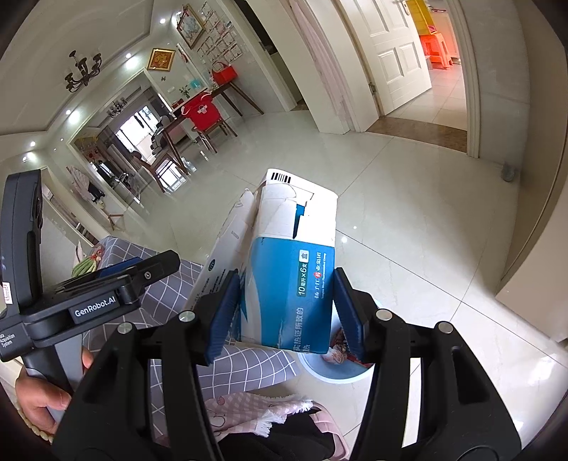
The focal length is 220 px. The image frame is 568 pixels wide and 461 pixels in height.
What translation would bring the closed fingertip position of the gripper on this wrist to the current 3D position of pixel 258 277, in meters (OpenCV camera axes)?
(-0.014, -0.008, -0.027)

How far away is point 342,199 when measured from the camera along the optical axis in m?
1.106

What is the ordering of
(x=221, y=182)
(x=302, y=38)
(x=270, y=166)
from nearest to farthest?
(x=302, y=38) < (x=270, y=166) < (x=221, y=182)

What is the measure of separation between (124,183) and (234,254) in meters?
5.348

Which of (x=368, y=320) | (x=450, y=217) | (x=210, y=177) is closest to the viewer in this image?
(x=368, y=320)

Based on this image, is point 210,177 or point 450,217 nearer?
point 450,217

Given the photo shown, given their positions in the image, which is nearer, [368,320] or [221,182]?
[368,320]

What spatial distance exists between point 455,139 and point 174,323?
149.5cm

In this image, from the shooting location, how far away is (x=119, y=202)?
11.417 ft

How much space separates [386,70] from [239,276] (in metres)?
1.802

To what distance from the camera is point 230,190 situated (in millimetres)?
1757

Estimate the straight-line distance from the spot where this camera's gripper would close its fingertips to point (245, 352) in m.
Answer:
0.308

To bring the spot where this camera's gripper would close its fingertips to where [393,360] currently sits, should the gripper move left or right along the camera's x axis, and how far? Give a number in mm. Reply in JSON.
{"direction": "right", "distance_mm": 32}

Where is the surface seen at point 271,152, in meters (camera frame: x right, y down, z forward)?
(-0.130, -0.583, 1.882)

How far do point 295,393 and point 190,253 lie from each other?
1.170 metres

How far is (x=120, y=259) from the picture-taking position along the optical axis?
30.3 centimetres

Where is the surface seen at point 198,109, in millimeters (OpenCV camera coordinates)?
(-1064, -1337, 2309)

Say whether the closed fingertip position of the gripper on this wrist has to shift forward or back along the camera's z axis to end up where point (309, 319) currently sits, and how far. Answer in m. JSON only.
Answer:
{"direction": "back", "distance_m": 0.032}

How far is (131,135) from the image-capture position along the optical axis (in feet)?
13.137

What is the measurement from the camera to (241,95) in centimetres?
270.5

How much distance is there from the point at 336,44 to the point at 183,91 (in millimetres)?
3669

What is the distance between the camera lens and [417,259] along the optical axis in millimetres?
713

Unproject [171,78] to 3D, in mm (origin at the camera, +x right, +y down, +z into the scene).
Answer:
(-2256, -2764, 3238)

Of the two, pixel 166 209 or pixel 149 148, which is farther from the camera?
pixel 149 148

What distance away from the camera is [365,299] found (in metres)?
0.086

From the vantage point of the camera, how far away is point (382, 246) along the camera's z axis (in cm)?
82.4

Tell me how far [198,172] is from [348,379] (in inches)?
105.06
